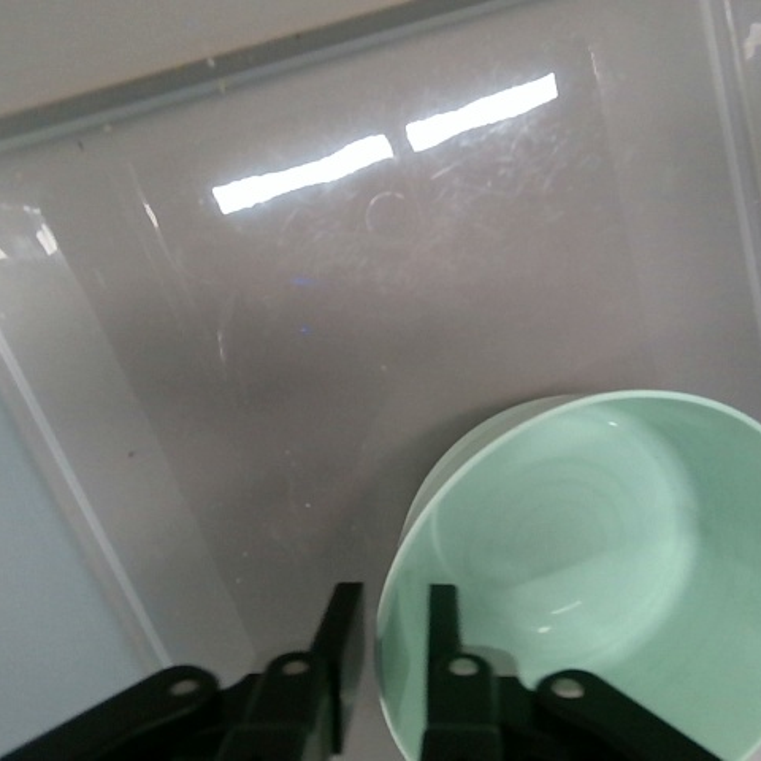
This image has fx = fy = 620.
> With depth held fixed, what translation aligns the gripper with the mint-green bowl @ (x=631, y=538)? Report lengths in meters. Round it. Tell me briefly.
0.07 metres right and 0.01 metres up, roughly.
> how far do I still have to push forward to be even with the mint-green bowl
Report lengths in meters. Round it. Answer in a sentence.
I'd say 0.03 metres.
